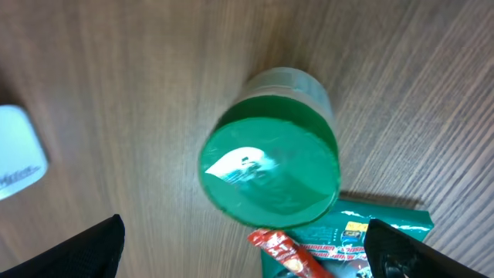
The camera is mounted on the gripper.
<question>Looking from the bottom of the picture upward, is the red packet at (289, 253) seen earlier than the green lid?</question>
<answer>yes</answer>
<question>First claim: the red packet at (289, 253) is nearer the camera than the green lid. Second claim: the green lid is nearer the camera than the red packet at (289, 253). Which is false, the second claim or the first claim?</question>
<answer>the first claim</answer>
